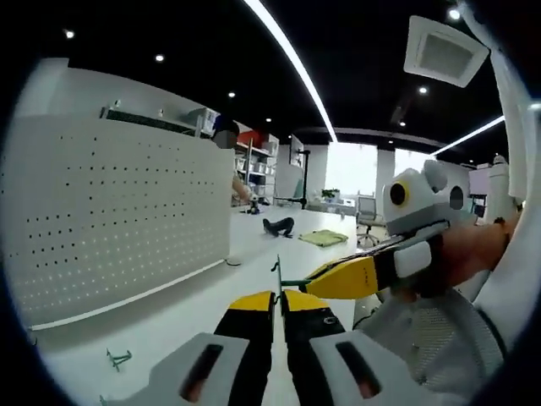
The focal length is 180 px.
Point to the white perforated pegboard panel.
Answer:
(110, 211)

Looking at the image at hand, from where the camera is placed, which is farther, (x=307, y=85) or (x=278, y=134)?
(x=278, y=134)

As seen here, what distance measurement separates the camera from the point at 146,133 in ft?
0.896

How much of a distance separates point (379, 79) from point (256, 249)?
3.246 meters

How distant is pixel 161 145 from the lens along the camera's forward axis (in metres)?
0.313

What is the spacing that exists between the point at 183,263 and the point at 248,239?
432 millimetres

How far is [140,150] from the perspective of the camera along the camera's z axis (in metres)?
0.272

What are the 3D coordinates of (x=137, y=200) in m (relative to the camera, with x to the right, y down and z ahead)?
(-0.277, -0.014, 0.283)

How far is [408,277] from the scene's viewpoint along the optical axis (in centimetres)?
10.4

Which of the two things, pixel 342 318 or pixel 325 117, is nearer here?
pixel 342 318

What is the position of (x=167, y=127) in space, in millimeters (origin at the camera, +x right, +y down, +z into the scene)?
(-1618, -1210, 2164)

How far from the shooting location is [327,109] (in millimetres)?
3657

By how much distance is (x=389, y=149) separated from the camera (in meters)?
4.640

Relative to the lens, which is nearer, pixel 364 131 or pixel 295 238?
pixel 295 238

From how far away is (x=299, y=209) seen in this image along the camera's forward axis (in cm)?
212.4

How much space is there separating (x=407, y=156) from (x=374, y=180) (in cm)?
146.0

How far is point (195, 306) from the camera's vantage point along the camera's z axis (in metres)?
0.316

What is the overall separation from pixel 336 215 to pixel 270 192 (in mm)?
3424
